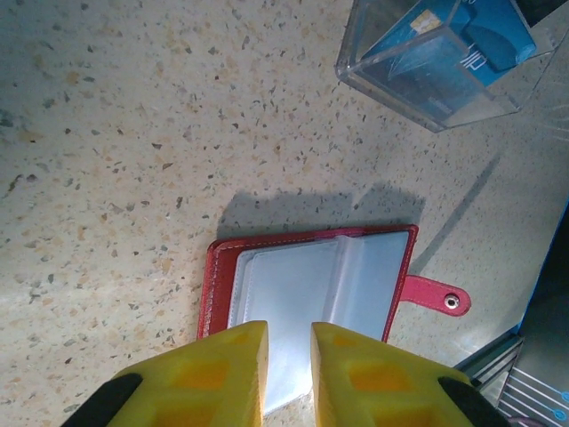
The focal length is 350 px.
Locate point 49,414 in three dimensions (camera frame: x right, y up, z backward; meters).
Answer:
(-0.081, -0.069, -0.118)

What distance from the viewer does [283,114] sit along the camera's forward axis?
5.67 inches

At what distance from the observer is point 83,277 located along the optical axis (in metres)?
0.11

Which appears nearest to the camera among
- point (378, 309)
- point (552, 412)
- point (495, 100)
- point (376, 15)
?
point (376, 15)

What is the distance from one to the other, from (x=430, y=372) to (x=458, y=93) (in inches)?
6.07

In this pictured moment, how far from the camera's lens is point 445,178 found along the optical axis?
25.5cm

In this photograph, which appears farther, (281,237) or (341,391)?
(281,237)

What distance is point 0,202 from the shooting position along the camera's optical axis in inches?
3.65

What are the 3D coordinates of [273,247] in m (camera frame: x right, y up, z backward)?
(-0.005, -0.015, -0.153)

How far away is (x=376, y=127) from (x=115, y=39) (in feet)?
0.43

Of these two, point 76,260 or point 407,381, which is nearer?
point 407,381

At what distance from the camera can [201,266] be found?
0.14m

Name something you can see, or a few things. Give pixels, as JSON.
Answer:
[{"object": "clear tray", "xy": [383, 71]}, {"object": "blue credit card", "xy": [463, 62]}]

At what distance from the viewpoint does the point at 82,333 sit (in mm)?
117

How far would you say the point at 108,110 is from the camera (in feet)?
0.34

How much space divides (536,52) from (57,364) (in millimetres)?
253

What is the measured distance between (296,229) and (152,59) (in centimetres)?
9.6

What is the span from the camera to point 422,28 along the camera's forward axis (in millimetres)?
142
